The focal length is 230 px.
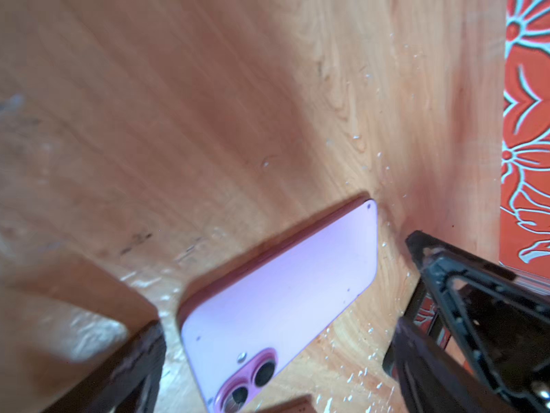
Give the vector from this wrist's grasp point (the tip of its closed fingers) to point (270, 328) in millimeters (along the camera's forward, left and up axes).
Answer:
(34, 2, -15)

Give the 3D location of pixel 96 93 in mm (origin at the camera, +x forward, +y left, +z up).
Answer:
(71, 56, 33)

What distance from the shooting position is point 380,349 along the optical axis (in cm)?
24.9

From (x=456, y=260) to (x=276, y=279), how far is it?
0.340 feet

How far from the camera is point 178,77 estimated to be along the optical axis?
0.274 feet

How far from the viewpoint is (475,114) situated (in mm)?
295

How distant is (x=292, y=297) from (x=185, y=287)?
62 millimetres

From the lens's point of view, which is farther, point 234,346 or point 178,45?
point 234,346

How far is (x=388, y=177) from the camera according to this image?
7.50 inches

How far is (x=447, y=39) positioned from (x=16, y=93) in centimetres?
29.6

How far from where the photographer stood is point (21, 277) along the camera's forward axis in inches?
2.73

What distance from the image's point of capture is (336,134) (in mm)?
142

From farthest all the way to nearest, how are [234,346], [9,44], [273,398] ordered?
[273,398] > [234,346] > [9,44]

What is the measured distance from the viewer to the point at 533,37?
0.318 metres

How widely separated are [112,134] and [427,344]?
11.8cm

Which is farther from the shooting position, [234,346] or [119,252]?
[234,346]

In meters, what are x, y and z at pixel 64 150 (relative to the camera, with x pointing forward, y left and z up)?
(0.069, 0.064, 0.016)

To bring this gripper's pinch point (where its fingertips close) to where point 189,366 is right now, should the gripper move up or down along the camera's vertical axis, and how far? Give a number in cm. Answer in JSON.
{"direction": "down", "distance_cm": 2.3}

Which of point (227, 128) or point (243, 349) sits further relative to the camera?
point (243, 349)

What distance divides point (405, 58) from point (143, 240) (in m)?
0.207

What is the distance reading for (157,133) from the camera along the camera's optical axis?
8.3cm

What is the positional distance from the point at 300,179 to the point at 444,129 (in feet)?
0.682

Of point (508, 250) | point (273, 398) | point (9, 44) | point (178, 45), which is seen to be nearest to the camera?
point (9, 44)

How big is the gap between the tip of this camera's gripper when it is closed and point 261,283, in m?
0.027

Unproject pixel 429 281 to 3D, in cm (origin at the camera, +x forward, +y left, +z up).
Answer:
(14.1, -9.3, -4.2)

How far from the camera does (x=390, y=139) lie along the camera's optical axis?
0.594 ft

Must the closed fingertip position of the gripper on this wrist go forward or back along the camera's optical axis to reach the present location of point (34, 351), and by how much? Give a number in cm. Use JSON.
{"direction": "back", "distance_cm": 2.1}
